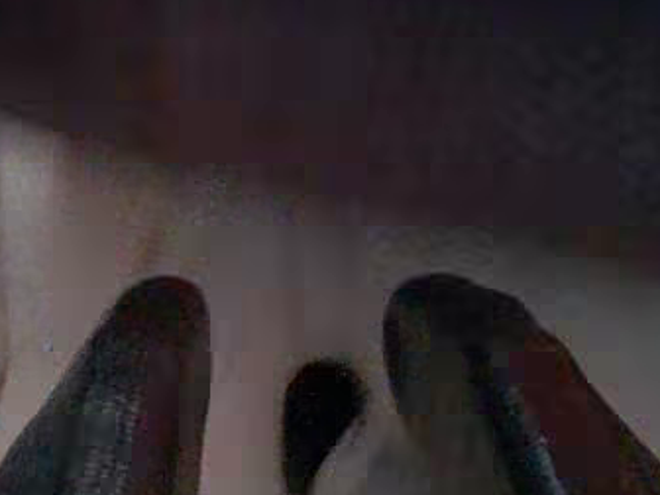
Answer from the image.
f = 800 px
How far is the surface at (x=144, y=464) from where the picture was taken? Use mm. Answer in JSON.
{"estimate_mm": 64}

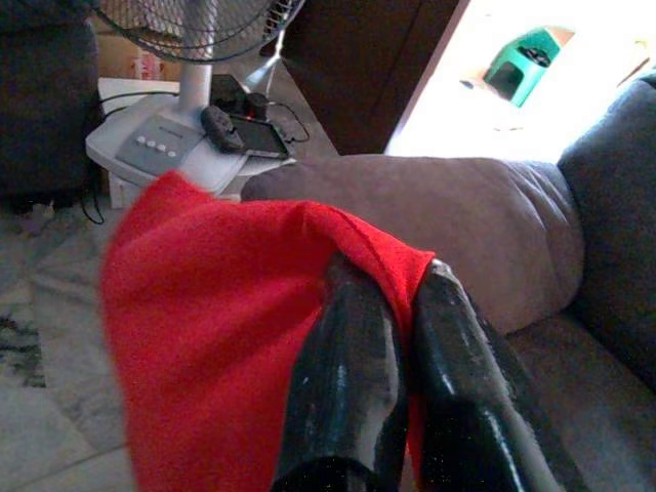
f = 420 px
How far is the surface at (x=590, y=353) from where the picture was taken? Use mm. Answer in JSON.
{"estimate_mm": 619}

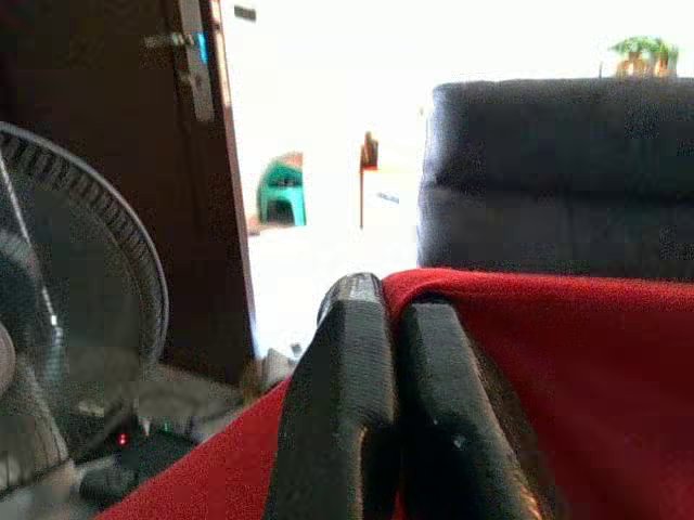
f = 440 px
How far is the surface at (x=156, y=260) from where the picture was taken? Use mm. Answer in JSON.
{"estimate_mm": 431}

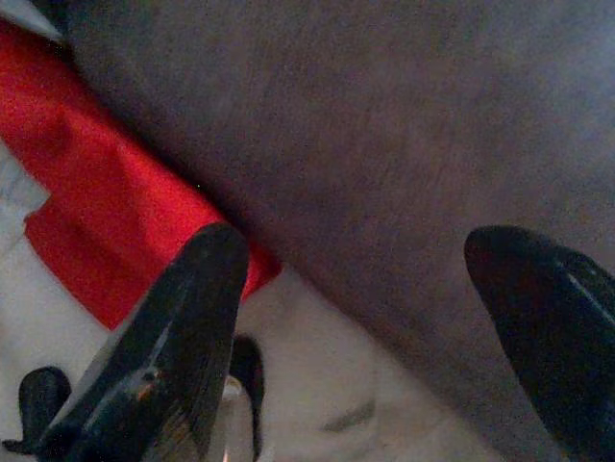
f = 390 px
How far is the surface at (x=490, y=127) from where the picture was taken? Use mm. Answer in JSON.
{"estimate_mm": 211}

